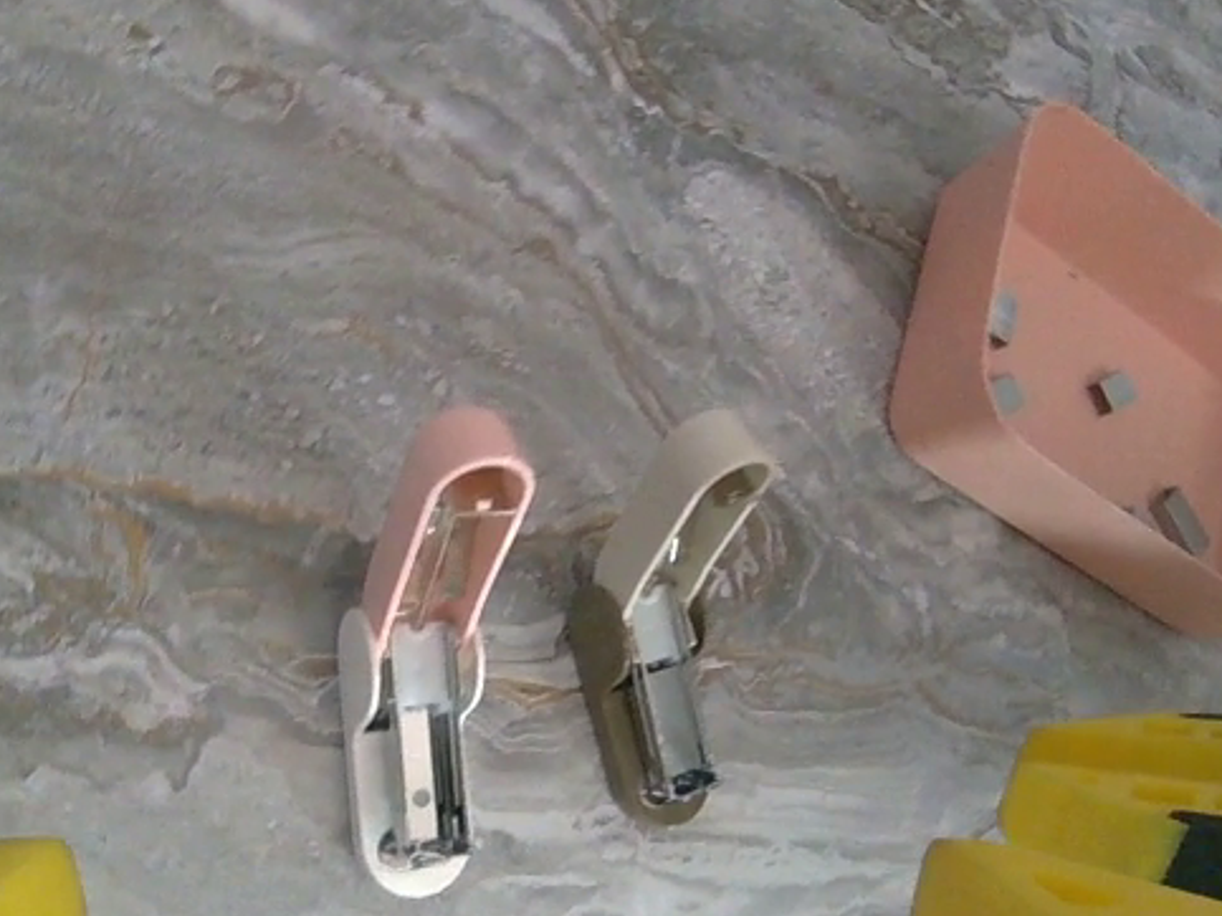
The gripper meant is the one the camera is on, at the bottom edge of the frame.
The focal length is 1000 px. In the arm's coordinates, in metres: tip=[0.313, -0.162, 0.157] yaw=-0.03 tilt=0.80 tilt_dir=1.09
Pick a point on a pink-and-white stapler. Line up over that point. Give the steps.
Pink-and-white stapler: at (428, 649)
Going straight down, the gripper lands at: (235, 830)
Error right in the image ≈ 0.037 m
Error up in the image ≈ 0.040 m
Image right, in the arm's axes = (cos(yaw), sin(yaw)) = (cos(-0.03), sin(-0.03)) = (1.000, -0.030)
Image up, in the arm's axes = (-sin(yaw), cos(yaw)) = (0.030, 1.000)
Move = error right · image right + error up · image up = 0.037 · (1.000, -0.030) + 0.040 · (0.030, 1.000) = (0.038, 0.039) m
Goal = tip + move = (0.313, -0.162) + (0.038, 0.039) = (0.351, -0.123) m
Length of the move = √(0.038² + 0.039²) = 0.054 m
Lined up before the move (within 0.02 m)? 0.054 ≥ 0.02, so no
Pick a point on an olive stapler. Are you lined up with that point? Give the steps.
Olive stapler: at (661, 636)
Going straight down, the gripper lands at: (235, 830)
Error right in the image ≈ 0.100 m
Error up in the image ≈ 0.046 m
Image right, in the arm's axes = (cos(yaw), sin(yaw)) = (cos(-0.03), sin(-0.03)) = (1.000, -0.030)
Image up, in the arm's axes = (-sin(yaw), cos(yaw)) = (0.030, 1.000)
Move = error right · image right + error up · image up = 0.100 · (1.000, -0.030) + 0.046 · (0.030, 1.000) = (0.101, 0.043) m
Goal = tip + move = (0.313, -0.162) + (0.101, 0.043) = (0.414, -0.119) m
Length of the move = √(0.101² + 0.043²) = 0.110 m
Lined up (within 0.02 m)? 0.110 ≥ 0.02, so no
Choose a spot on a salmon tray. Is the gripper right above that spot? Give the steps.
Salmon tray: at (965, 345)
Going straight down, the gripper lands at: (235, 830)
Error right in the image ≈ 0.199 m
Error up in the image ≈ 0.136 m
Image right, in the arm's axes = (cos(yaw), sin(yaw)) = (cos(-0.03), sin(-0.03)) = (1.000, -0.030)
Image up, in the arm's axes = (-sin(yaw), cos(yaw)) = (0.030, 1.000)
Move = error right · image right + error up · image up = 0.199 · (1.000, -0.030) + 0.136 · (0.030, 1.000) = (0.203, 0.130) m
Goal = tip + move = (0.313, -0.162) + (0.203, 0.130) = (0.516, -0.032) m
Length of the move = √(0.203² + 0.130²) = 0.241 m
Lined up (within 0.02 m)? 0.241 ≥ 0.02, so no
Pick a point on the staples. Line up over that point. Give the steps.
Staples: at (1180, 517)
Going straight down, the gripper lands at: (235, 830)
Error right in the image ≈ 0.338 m
Error up in the image ≈ 0.104 m
Image right, in the arm's axes = (cos(yaw), sin(yaw)) = (cos(-0.03), sin(-0.03)) = (1.000, -0.030)
Image up, in the arm's axes = (-sin(yaw), cos(yaw)) = (0.030, 1.000)
Move = error right · image right + error up · image up = 0.338 · (1.000, -0.030) + 0.104 · (0.030, 1.000) = (0.341, 0.094) m
Goal = tip + move = (0.313, -0.162) + (0.341, 0.094) = (0.654, -0.068) m
Length of the move = √(0.341² + 0.094²) = 0.354 m
Lined up before the move (within 0.02 m)? 0.354 ≥ 0.02, so no
